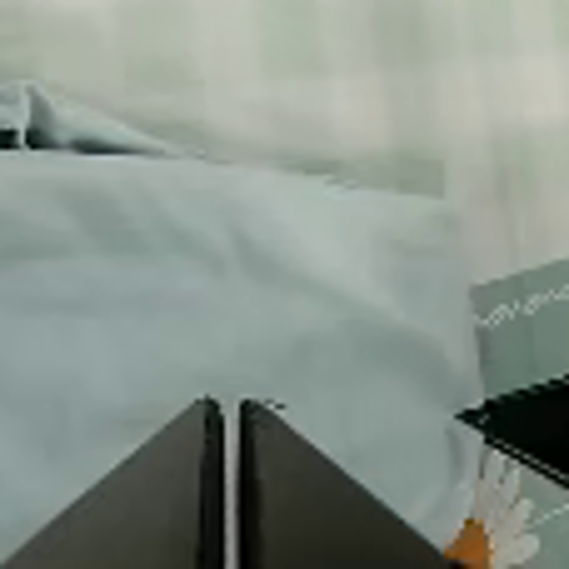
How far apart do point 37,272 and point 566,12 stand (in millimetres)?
394

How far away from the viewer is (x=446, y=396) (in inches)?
23.69

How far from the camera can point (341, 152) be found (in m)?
0.566

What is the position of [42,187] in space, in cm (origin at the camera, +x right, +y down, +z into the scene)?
(-9.1, -3.7, 45.0)

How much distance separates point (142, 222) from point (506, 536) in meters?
0.274

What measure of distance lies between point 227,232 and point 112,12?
10.3 centimetres

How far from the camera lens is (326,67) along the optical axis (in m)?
0.563

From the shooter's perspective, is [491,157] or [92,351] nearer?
[92,351]

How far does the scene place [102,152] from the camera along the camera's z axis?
482mm

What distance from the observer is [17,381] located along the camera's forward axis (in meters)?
0.439

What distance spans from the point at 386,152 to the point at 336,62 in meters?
0.051

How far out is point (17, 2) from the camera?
0.451 meters

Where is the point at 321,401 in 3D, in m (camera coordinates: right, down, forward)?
(0.017, 0.053, 0.541)

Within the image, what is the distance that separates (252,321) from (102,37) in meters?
0.136

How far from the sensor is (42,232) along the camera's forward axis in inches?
17.71

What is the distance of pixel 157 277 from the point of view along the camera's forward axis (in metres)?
0.485

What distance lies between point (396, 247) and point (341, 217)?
0.039 metres

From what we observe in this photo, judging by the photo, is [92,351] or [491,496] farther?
[491,496]

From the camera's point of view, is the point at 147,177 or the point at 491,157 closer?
the point at 147,177

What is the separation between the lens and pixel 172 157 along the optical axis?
0.497 metres

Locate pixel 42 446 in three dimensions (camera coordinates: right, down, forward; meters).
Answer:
(-0.090, 0.060, 0.444)
